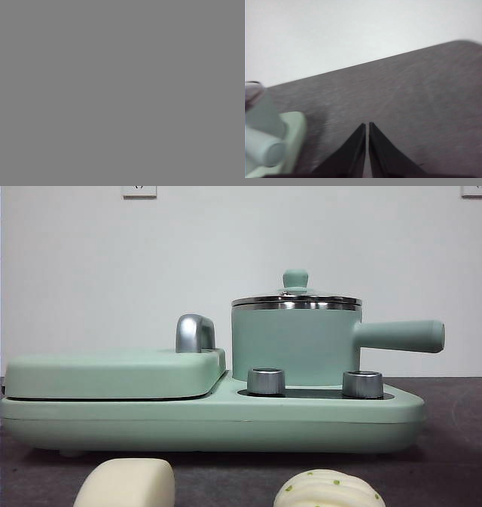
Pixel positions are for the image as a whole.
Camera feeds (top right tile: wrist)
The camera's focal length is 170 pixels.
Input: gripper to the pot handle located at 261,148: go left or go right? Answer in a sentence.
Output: Horizontally, the pot handle located at 261,148 is offset from the gripper to the left.
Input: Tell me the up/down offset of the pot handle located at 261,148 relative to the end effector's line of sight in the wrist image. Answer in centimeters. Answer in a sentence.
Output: The up/down offset of the pot handle located at 261,148 from the tool axis, in the tool frame, is 5.3 centimeters down.
